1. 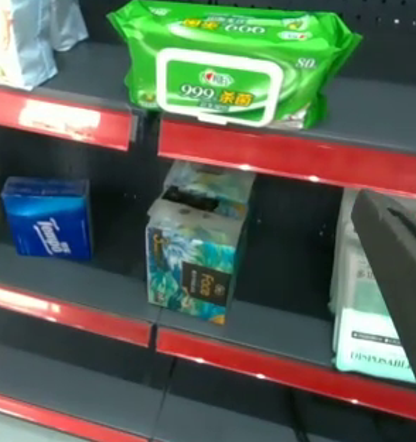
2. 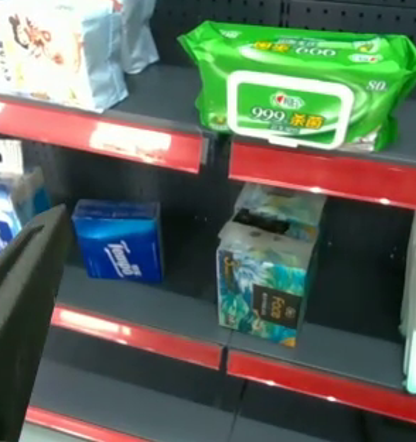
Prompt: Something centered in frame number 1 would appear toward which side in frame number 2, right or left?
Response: Right

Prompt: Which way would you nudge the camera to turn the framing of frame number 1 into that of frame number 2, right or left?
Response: Left

